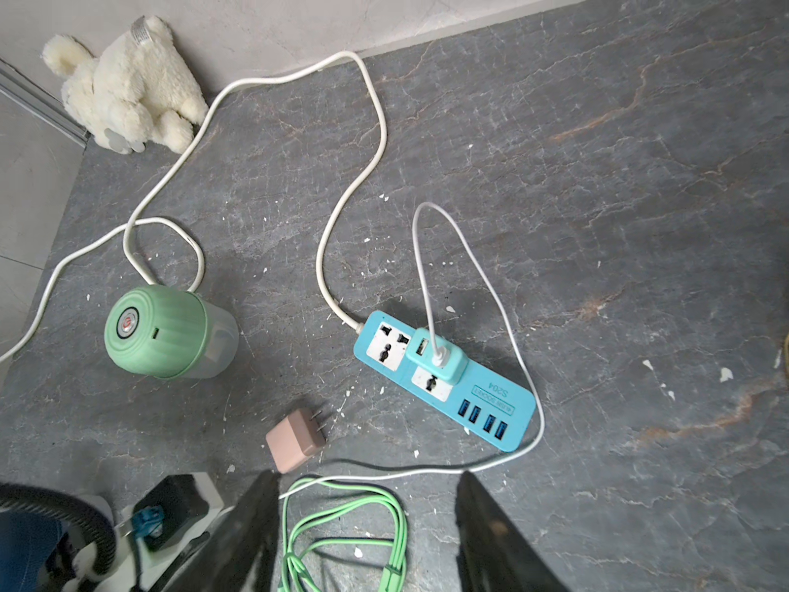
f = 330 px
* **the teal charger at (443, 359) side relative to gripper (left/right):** Right
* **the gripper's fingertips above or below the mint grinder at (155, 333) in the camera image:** Below
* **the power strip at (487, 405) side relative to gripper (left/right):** Right
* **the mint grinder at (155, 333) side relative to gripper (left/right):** Left
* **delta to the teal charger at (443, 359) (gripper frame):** 4.9 cm to the right, then 5.2 cm down, then 12.6 cm forward
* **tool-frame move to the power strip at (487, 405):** 9.3 cm to the right, then 10.5 cm down, then 14.2 cm forward
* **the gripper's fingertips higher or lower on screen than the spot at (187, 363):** Lower
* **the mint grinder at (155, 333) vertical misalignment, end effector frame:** 7.5 cm down
